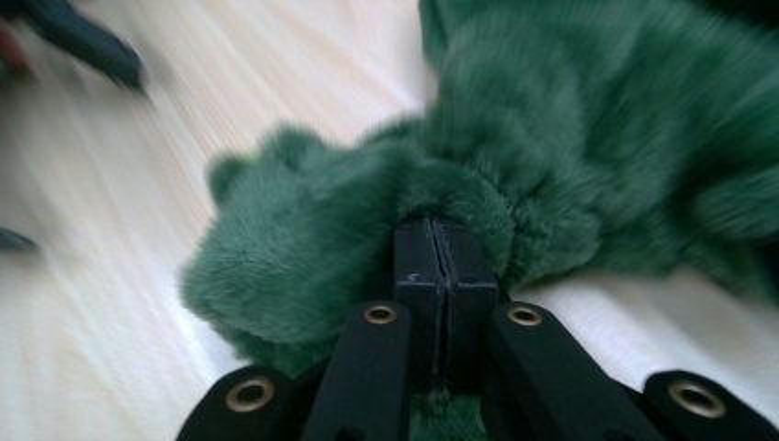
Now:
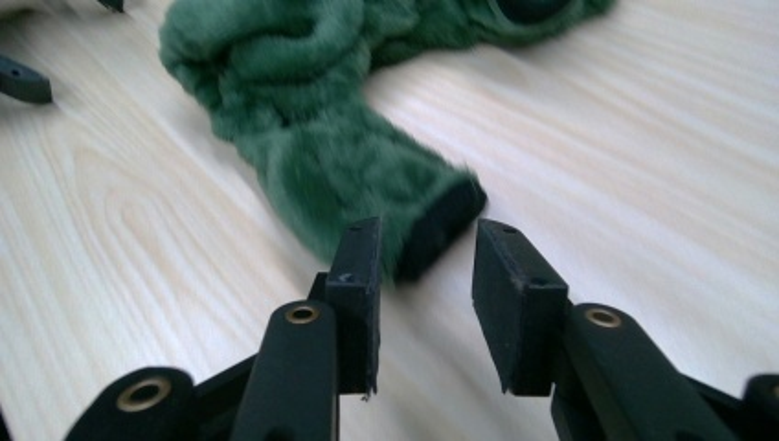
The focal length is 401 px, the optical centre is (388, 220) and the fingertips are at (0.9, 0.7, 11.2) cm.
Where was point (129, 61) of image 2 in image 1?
[144, 188]
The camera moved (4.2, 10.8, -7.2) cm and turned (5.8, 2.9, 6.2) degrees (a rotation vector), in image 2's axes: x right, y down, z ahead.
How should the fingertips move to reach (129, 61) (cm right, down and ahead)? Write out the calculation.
Match in image 1: (144, 188)
Lens distortion: small
With the camera's turn undone = (144, 188) rotated by (-5.8, -2.9, -6.2) degrees = (115, 257)
Shift in y = 257 − 61 = 196 px
Pixels from centre = 257 − 220 = 37 px
Depth = (focal length × move down − pixels from centre × move ahead) ÷ shift = (401 × 10.8 − 37 × (-7.2)) ÷ 196 = (4330.8 − (-266.4)) ÷ 196 = 4597.2 ÷ 196 = 23.5 cm
Right of the camera ≈ -15.4 cm
Down from the camera ≈ -9.4 cm
Offset = (right, down, depth) − fingertips = (-15.4, -9.4, 23.5) − (0.9, 0.7, 11.2) = (-16.3, -10.1, 12.3) cm
Between the fingers? no
